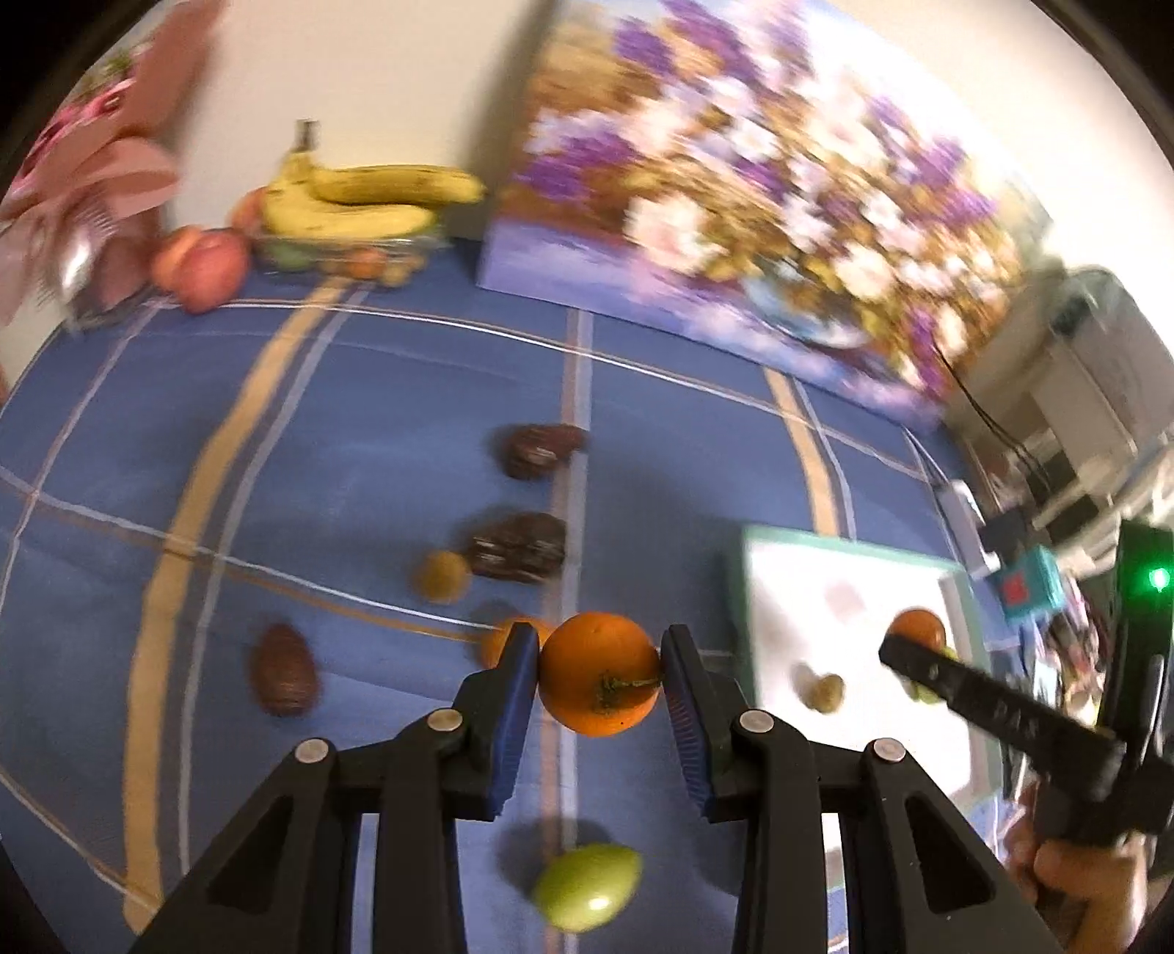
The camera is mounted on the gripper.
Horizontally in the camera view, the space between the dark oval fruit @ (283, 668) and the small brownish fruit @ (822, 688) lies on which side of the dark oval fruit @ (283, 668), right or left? Right.
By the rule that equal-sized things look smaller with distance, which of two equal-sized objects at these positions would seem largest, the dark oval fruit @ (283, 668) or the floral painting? The dark oval fruit.
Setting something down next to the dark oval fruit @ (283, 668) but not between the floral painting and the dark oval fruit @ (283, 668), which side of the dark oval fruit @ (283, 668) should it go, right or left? Left.
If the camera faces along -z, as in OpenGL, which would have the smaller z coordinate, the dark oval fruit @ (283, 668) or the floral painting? The floral painting.
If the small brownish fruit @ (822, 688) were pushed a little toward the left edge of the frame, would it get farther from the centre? No.
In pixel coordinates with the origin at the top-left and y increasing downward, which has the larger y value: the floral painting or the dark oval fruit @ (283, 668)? The dark oval fruit.
